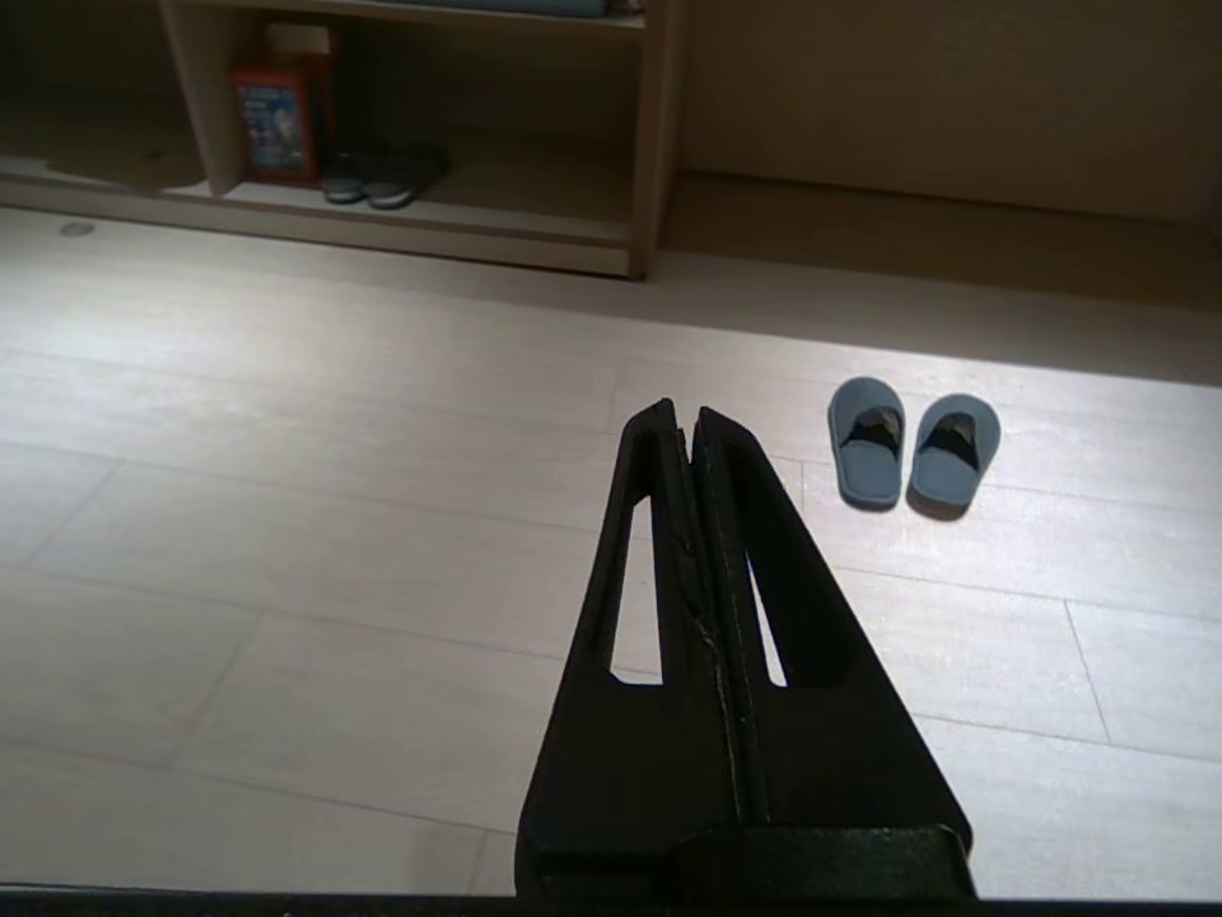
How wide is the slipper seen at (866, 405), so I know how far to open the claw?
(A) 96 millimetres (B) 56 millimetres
(A)
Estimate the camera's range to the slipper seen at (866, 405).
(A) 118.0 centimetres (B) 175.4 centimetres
(A)
